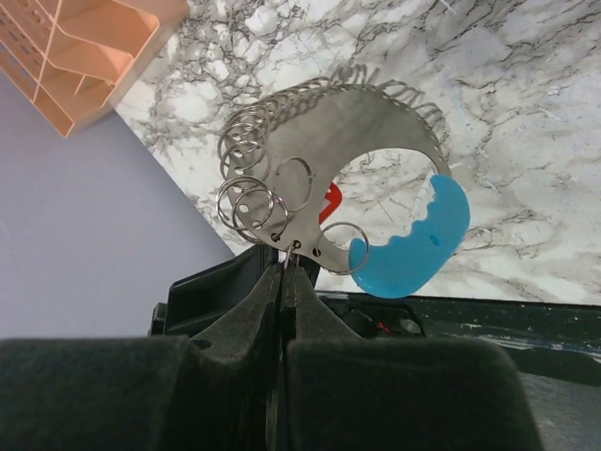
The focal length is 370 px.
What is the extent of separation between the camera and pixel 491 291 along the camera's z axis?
40.4cm

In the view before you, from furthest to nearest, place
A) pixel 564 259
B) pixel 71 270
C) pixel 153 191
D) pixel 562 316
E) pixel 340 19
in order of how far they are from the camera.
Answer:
pixel 153 191 > pixel 71 270 > pixel 562 316 > pixel 564 259 > pixel 340 19

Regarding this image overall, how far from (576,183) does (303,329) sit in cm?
28.9

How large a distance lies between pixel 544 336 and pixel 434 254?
13.45 inches

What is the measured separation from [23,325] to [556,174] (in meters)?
0.692

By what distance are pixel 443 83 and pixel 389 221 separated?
173mm

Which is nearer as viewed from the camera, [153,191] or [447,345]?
[447,345]

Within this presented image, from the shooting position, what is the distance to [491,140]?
0.292m

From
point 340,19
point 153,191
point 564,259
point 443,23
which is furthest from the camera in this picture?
point 153,191

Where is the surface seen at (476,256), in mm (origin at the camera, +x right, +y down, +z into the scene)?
(181, 31, 382)

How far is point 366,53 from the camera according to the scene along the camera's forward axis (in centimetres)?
30.2

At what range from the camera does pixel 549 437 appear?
1.682ft

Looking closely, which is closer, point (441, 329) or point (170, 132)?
point (441, 329)

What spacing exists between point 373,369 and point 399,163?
1.133ft

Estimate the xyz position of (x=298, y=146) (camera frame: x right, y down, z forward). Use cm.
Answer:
(-0.2, -3.6, 16.2)

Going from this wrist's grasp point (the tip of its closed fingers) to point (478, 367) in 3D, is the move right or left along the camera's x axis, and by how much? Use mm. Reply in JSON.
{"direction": "right", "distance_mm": 22}

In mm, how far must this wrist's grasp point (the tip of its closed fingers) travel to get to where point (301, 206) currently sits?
31

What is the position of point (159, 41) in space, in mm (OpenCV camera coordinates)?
(-159, -205, 406)

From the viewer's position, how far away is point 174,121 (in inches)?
20.92

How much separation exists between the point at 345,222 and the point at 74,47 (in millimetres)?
390

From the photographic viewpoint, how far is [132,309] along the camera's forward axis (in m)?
0.643

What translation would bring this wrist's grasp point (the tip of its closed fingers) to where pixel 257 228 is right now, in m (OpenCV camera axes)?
(-0.012, -0.018, 0.007)

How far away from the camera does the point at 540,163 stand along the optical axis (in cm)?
28.2

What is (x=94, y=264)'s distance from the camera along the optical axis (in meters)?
0.610

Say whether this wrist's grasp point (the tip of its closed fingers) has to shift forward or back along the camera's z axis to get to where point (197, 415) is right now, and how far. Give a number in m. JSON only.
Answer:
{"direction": "back", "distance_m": 0.113}

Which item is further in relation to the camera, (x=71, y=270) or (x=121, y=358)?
(x=71, y=270)

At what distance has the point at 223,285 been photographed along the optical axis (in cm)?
17.5
